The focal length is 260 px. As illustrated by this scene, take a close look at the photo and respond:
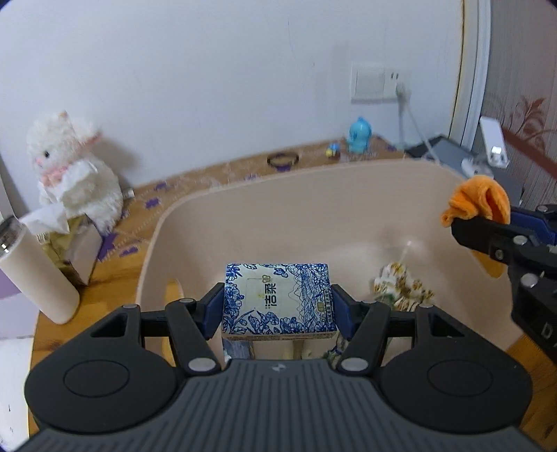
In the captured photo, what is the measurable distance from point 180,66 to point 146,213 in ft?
0.881

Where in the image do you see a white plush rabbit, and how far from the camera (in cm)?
(70,170), 30.2 cm

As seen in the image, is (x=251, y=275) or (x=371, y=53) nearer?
(x=251, y=275)

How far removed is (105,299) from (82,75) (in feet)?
1.261

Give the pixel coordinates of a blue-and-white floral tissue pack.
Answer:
(279, 299)

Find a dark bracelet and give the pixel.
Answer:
[283,159]

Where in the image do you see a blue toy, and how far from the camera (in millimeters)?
(360,136), 488 millimeters

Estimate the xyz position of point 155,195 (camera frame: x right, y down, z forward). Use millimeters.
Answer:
(-238, -61, 454)

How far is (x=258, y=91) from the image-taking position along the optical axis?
45.2 centimetres

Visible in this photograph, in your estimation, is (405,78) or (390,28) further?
(405,78)

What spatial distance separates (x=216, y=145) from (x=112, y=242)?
0.274 metres

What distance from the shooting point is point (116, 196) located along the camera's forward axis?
0.400 m

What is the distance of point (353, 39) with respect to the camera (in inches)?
16.68

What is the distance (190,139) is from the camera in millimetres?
468

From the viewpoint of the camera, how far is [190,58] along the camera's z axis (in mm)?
367

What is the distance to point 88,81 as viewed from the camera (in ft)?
1.029

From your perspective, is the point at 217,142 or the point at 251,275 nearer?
the point at 251,275

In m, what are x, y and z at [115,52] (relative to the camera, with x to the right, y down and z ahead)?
(-0.282, -0.301, 0.304)

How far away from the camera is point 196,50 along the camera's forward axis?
361mm

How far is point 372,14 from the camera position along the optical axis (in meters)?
0.390

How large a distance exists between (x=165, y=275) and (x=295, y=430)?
17.7 cm

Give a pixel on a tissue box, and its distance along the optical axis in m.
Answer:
[70, 243], 0.281 m

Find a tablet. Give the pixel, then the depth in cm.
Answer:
(449, 153), 57.4 cm
